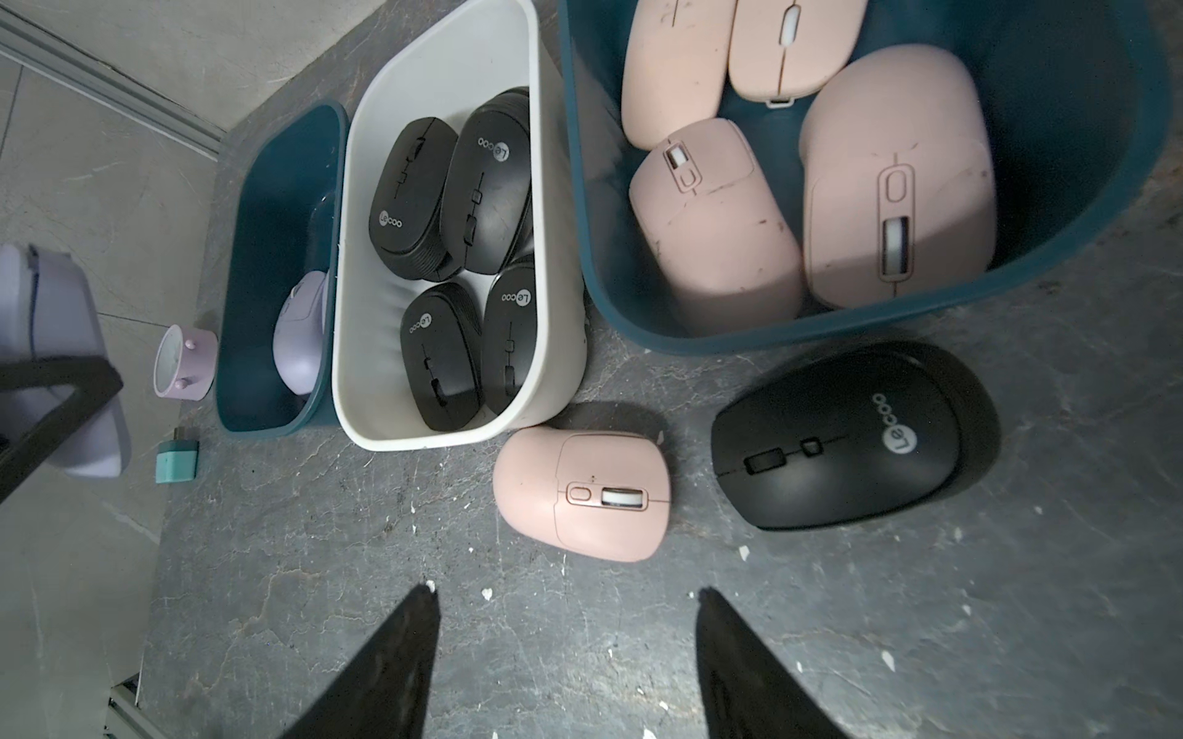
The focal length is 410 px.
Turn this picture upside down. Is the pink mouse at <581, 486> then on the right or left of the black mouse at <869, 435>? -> Right.
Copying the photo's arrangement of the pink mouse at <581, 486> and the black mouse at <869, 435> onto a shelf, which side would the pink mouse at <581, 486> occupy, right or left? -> Left.
